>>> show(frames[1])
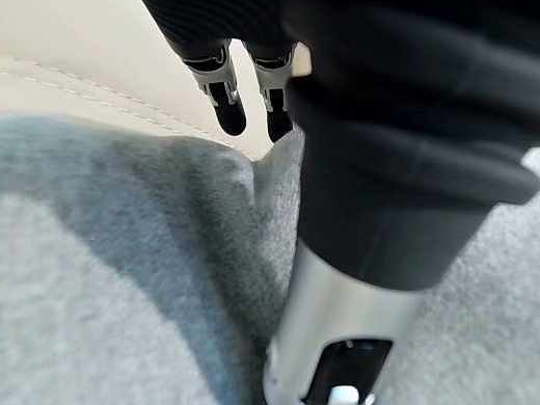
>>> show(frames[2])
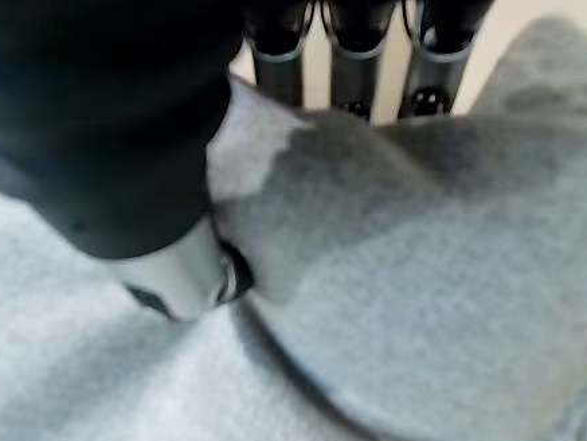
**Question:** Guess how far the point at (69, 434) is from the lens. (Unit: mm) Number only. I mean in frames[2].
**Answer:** 147

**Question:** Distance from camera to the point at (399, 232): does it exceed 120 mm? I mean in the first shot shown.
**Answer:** No.

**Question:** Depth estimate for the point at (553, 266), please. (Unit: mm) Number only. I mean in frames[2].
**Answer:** 106

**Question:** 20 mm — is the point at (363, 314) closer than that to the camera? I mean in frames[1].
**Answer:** No.

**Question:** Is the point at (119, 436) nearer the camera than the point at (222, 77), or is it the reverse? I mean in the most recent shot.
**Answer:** point at (222, 77)

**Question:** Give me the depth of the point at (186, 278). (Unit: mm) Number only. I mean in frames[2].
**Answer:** 95

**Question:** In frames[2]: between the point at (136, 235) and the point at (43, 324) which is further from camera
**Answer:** point at (43, 324)

